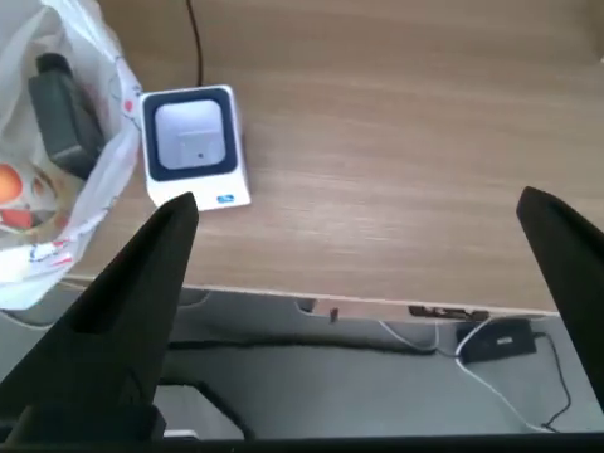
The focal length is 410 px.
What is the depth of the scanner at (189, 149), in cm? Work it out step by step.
Actual size ~ 9.3 cm
Opposite edges: (144, 155), (240, 144)
Size in pixels = sqrt((240 - 144)**2 + (155 - 144)**2) = 97 px
Depth = focal length * actual size / size in pixels = 410 * 9.3 / 97 = 39.3 cm
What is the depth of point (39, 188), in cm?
39.3
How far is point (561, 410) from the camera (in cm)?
110.6
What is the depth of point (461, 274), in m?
0.453
